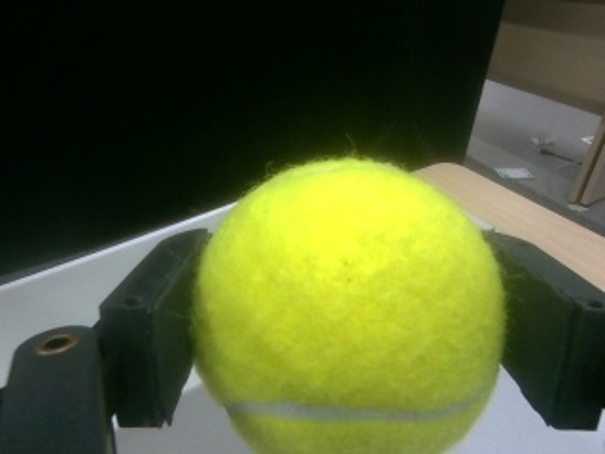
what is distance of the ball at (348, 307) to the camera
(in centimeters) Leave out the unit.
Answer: 5.9
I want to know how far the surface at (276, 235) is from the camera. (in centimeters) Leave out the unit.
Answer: 6.4
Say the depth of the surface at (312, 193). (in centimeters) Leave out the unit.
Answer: 6.6
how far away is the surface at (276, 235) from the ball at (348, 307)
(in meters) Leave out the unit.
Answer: 0.016
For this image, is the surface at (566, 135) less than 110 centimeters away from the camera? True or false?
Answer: false
